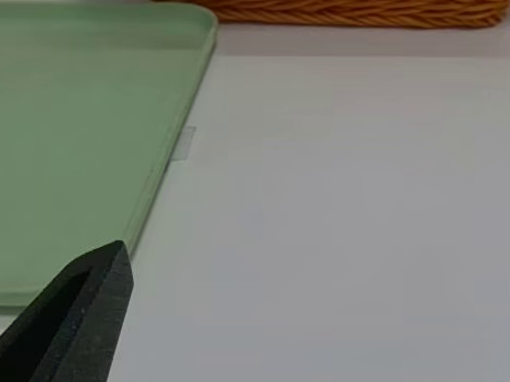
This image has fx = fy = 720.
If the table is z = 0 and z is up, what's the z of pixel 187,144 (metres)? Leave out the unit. 0.00
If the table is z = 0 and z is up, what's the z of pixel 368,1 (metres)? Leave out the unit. 0.02
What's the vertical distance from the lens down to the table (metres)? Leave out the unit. 0.18
